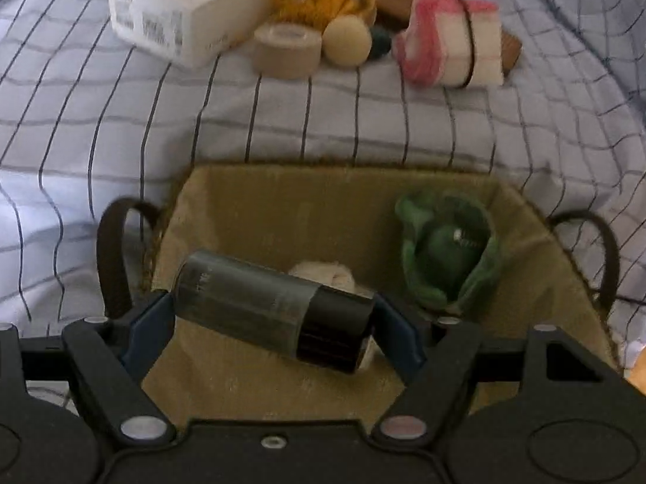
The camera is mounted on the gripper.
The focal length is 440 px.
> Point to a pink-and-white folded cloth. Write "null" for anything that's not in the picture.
(451, 38)
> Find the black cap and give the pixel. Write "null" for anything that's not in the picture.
(335, 328)
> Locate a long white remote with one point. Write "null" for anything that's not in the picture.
null
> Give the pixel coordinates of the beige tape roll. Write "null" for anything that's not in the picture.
(285, 46)
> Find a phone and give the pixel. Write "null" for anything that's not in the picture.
null
